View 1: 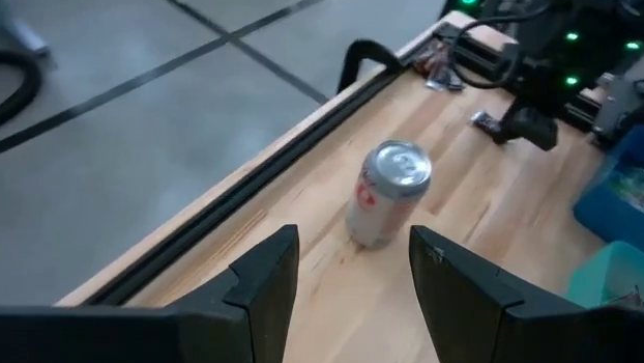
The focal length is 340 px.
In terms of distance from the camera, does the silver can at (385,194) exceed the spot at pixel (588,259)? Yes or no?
No.

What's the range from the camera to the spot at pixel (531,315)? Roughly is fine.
The camera is 6 cm from the spot at pixel (531,315).

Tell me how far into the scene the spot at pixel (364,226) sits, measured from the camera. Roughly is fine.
About 35 cm from the camera.

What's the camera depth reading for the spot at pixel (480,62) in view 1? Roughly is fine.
It's roughly 61 cm from the lens.

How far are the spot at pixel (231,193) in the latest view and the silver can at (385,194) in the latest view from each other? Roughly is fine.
About 19 cm.

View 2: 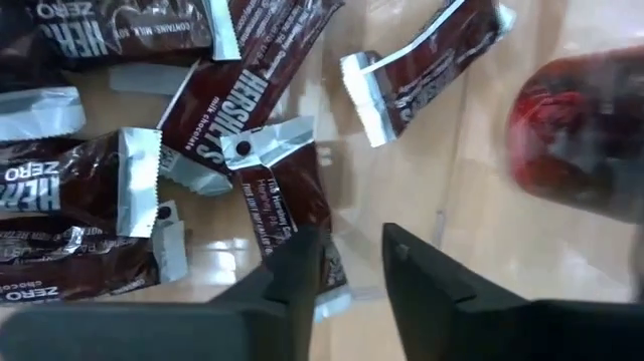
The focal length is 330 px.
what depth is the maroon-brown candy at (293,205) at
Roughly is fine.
Somewhere near 11 cm.

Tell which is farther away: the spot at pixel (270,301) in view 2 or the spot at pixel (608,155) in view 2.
The spot at pixel (608,155) in view 2 is farther.

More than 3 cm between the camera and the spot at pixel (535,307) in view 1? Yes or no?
Yes.

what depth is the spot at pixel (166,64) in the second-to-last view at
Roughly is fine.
183 cm.

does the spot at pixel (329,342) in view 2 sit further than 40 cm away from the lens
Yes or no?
No.

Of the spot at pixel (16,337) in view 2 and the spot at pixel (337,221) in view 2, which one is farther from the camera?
The farther one is the spot at pixel (337,221) in view 2.

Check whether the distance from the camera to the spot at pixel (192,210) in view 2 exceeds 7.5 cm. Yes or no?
Yes.

